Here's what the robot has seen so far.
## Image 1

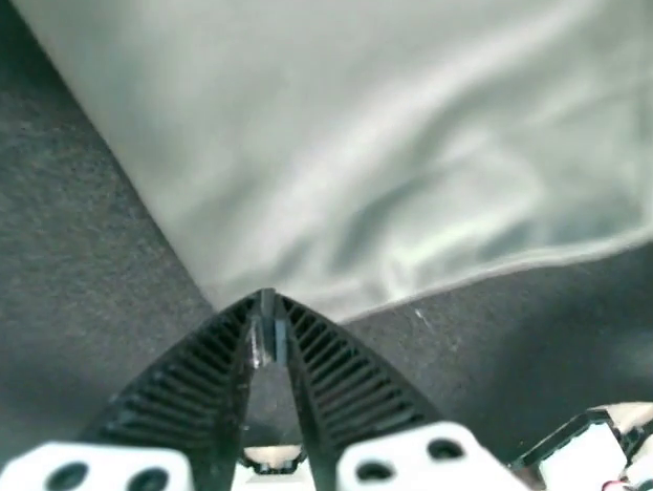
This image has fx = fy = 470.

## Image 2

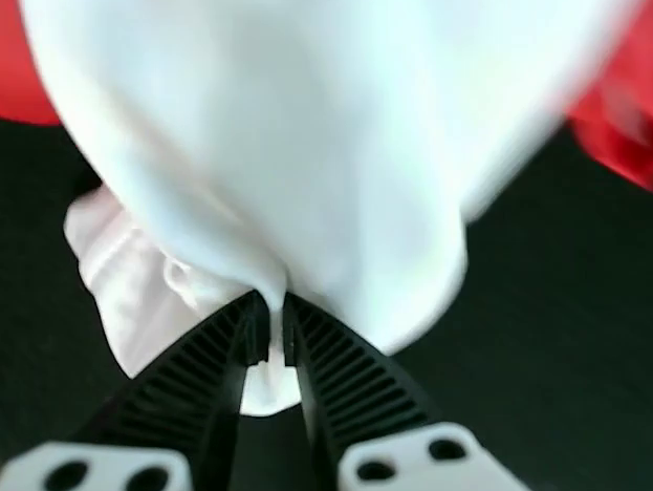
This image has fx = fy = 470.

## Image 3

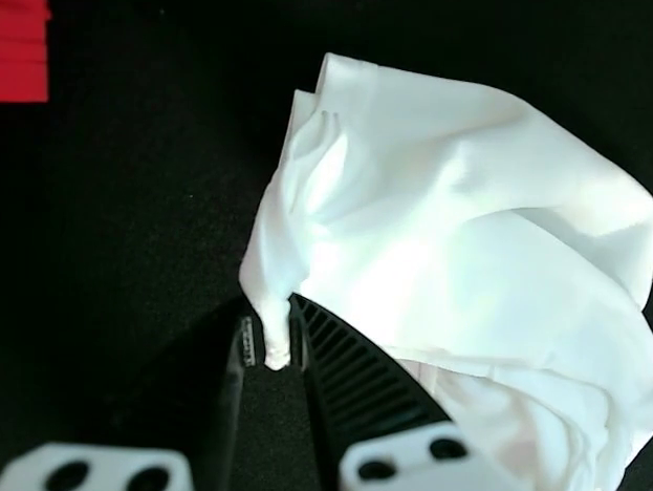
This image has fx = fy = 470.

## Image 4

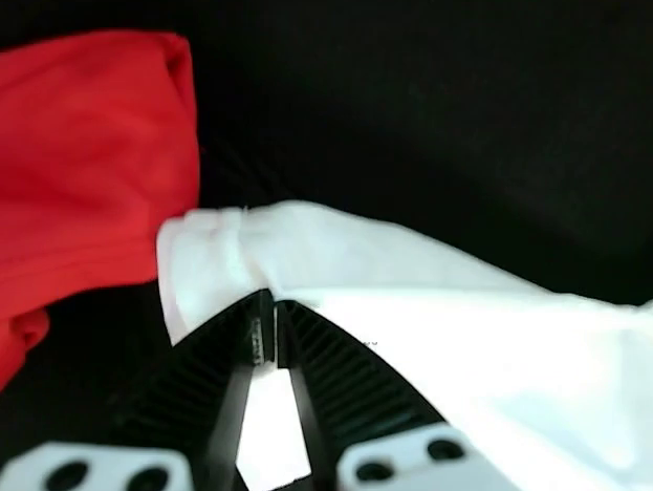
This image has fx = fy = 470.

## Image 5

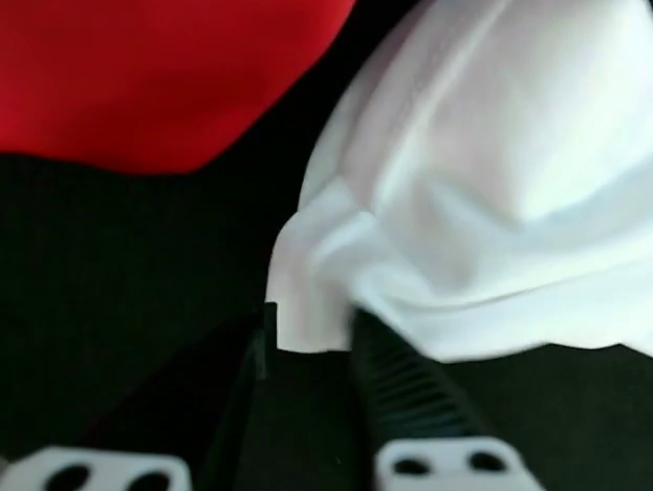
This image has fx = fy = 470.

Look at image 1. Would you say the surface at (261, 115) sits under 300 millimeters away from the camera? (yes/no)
Yes
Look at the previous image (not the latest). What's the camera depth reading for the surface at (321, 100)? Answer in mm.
194 millimeters
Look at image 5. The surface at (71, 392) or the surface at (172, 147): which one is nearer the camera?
The surface at (172, 147)
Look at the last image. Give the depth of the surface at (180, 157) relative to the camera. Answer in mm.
158 millimeters
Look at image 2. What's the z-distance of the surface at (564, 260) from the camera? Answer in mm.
162 millimeters
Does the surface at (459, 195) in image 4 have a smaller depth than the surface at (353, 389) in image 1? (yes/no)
No
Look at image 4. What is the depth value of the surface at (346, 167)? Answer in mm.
196 millimeters
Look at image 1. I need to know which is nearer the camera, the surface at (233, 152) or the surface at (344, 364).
The surface at (344, 364)
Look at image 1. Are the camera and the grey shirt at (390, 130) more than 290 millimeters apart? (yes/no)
No
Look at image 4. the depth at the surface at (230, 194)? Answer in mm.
206 millimeters
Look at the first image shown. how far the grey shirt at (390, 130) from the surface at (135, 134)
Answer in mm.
90 millimeters
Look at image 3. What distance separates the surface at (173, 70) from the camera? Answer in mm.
188 millimeters
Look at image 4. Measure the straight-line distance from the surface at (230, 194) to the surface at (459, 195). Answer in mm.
97 millimeters
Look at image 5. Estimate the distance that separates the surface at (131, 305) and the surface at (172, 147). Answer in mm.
64 millimeters
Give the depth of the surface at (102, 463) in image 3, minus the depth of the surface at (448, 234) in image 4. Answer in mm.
-118 millimeters
